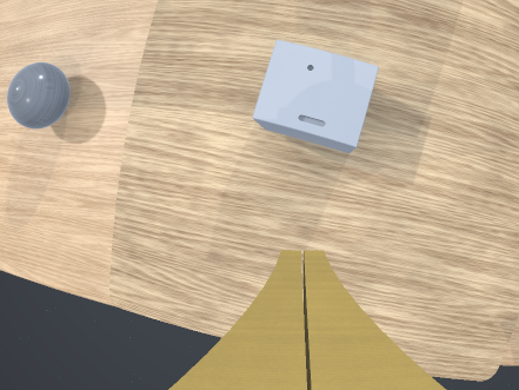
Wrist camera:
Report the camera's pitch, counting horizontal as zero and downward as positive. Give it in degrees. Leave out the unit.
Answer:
80
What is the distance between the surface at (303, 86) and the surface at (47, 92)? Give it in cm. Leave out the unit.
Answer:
23.1
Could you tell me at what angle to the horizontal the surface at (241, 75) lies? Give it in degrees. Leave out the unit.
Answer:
0
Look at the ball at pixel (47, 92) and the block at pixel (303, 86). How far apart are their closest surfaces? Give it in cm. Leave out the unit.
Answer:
19.5
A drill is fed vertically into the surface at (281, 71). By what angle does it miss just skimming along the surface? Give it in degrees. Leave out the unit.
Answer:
90
